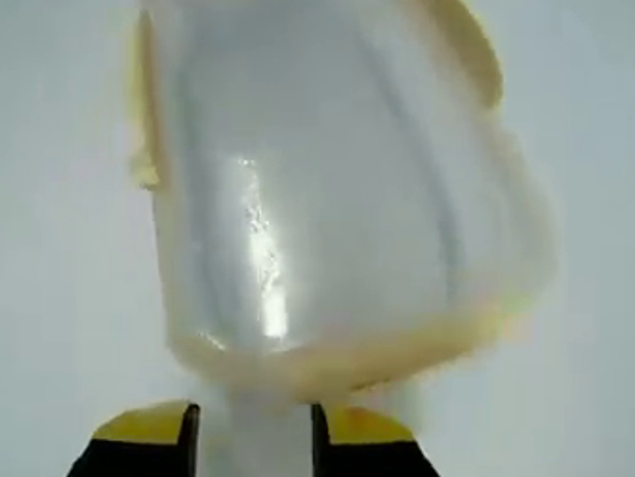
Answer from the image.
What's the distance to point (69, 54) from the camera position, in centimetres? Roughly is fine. approximately 21 centimetres
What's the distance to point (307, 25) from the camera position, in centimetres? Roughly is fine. approximately 22 centimetres
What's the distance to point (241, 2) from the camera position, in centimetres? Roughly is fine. approximately 23 centimetres
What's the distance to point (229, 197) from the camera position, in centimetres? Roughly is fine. approximately 18 centimetres
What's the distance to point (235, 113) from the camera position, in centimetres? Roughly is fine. approximately 20 centimetres
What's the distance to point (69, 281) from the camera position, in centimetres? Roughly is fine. approximately 16 centimetres
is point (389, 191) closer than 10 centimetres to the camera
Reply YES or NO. NO
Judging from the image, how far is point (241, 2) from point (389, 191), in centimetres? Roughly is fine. approximately 16 centimetres
